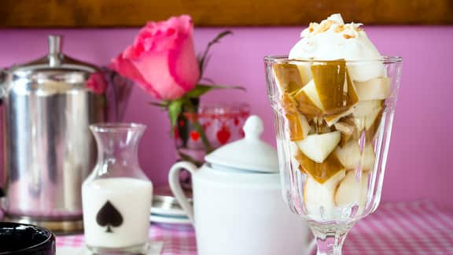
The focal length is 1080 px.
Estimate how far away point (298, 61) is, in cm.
74.6
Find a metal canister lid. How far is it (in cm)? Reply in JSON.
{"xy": [55, 66], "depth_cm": 96.9}
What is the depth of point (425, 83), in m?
1.115
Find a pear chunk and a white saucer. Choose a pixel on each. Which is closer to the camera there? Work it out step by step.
Pear chunk: pixel (322, 194), depth ≈ 75.7 cm
White saucer: pixel (169, 219), depth ≈ 98.3 cm
Depths: 75.7 < 98.3
Closer to the camera: pear chunk
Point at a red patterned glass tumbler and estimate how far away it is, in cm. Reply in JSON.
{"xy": [209, 129], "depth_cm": 101.4}
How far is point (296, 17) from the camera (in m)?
1.080
